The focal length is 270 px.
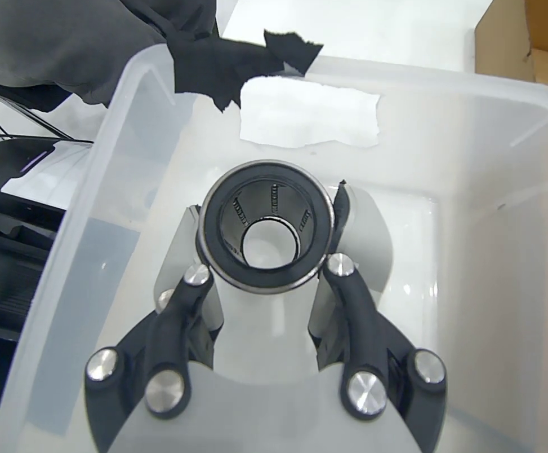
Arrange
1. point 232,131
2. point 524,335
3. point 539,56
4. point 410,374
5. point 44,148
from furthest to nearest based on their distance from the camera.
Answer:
1. point 44,148
2. point 539,56
3. point 232,131
4. point 524,335
5. point 410,374

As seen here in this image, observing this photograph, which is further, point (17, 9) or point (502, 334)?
point (17, 9)

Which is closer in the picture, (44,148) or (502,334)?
(502,334)

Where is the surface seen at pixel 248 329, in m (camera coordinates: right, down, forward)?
(-0.017, 0.066, 0.178)

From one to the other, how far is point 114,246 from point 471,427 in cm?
19.8

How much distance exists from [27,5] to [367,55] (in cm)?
43.3

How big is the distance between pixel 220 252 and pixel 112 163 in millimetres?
58

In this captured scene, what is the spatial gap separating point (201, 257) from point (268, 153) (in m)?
0.103

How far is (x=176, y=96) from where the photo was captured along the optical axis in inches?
5.48

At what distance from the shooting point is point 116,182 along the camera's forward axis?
0.379 ft

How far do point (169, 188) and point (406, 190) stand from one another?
175mm

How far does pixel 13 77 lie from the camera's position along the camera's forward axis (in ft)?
1.188

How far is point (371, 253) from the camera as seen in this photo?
9.8cm

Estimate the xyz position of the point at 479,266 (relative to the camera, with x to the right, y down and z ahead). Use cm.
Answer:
(11.3, 2.2, 14.4)

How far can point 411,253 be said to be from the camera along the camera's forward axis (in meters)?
0.184

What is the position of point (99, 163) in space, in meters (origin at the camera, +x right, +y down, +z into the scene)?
(-0.069, -0.025, 0.104)

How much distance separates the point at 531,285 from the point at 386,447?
104 mm

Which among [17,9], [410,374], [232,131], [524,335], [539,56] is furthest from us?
[17,9]

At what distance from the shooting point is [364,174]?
0.602 feet

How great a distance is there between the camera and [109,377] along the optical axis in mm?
69

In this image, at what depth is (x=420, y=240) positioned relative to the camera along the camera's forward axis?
0.185 m

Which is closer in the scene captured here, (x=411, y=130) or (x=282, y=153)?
(x=411, y=130)

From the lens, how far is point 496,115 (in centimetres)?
11.1
